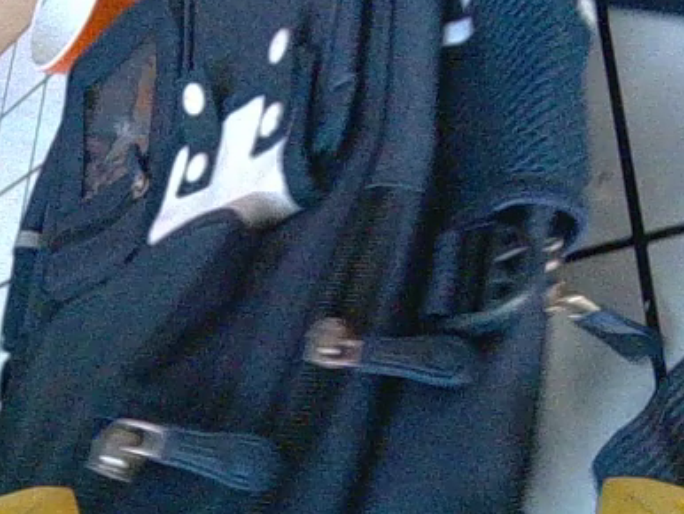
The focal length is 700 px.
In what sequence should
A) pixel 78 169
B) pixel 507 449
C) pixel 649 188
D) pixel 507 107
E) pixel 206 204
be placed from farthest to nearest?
pixel 78 169, pixel 206 204, pixel 649 188, pixel 507 107, pixel 507 449

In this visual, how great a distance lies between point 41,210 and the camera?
44.5 centimetres

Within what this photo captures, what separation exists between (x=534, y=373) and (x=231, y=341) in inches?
3.62

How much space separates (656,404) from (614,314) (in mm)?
33

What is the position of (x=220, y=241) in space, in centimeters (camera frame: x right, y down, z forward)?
(-4.1, -0.5, 23.6)

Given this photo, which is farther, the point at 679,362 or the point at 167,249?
the point at 167,249

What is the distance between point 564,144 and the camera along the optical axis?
0.19 m

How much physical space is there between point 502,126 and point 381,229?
4.4 cm

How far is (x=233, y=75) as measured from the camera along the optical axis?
1.000 feet

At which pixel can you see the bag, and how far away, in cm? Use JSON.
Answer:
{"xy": [284, 272], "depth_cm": 21.3}

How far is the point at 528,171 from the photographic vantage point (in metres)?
0.19

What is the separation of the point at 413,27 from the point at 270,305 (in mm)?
106

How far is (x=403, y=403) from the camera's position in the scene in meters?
0.18

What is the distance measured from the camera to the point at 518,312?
17.6 centimetres

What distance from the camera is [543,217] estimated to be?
18.4cm

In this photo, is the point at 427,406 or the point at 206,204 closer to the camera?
the point at 427,406

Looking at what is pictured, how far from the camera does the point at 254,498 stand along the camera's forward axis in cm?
17.0

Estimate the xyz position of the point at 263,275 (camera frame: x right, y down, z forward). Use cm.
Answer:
(-2.5, 0.6, 22.0)
